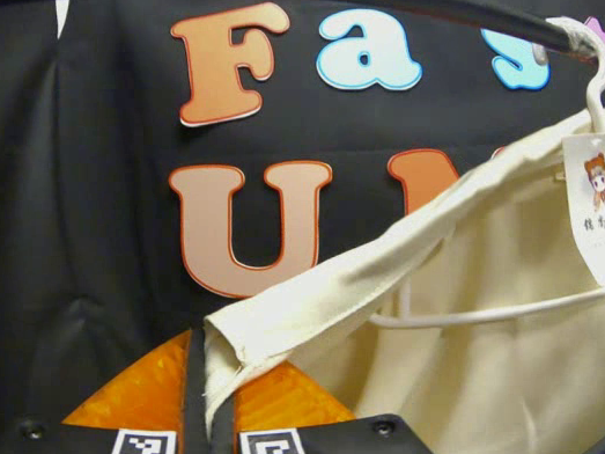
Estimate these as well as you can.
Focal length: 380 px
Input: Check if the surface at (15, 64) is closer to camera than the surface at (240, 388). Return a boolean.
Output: False
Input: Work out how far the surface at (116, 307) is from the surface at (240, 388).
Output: 0.754 m
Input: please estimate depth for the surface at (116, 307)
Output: 0.736 m
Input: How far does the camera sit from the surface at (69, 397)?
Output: 0.611 m
